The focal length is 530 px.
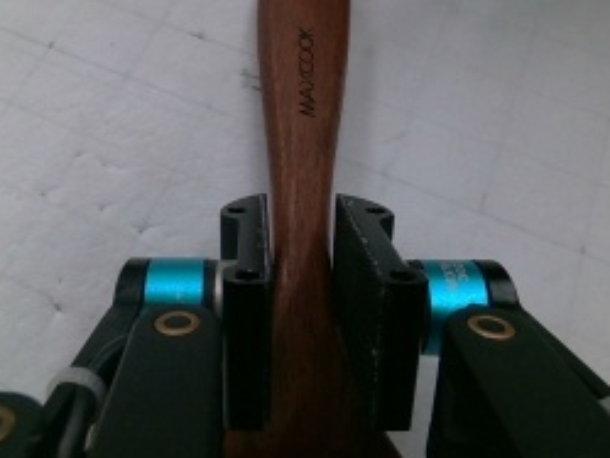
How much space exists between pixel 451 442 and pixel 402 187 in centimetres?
7.3

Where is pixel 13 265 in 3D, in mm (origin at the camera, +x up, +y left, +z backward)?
(-9, 67, -116)

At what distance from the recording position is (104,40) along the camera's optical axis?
0.460 ft

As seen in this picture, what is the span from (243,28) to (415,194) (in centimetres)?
6.6

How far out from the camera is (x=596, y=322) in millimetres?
125

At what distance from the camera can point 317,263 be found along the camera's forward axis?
0.321ft

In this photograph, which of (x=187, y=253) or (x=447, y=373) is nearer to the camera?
(x=447, y=373)

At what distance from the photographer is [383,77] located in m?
0.144

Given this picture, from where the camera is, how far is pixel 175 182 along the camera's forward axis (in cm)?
12.7

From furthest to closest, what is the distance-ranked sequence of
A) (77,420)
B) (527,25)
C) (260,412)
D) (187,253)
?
1. (527,25)
2. (187,253)
3. (260,412)
4. (77,420)

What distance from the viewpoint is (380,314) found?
7.6cm

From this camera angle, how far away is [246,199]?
0.338 ft

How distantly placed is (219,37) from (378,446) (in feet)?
0.362

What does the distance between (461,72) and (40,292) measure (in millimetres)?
121

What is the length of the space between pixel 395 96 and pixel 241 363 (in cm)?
9.1

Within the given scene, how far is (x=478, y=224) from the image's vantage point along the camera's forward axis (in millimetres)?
131

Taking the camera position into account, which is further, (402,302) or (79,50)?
(79,50)

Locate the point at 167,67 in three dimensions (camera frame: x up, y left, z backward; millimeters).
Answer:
(44, 37, -139)

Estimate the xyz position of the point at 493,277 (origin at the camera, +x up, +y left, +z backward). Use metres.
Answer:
(-0.007, -0.027, -0.081)

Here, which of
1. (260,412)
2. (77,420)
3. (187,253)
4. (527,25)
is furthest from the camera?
(527,25)

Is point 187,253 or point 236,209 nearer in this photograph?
point 236,209

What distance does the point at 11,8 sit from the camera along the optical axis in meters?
0.141

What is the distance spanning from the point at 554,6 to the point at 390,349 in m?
0.129
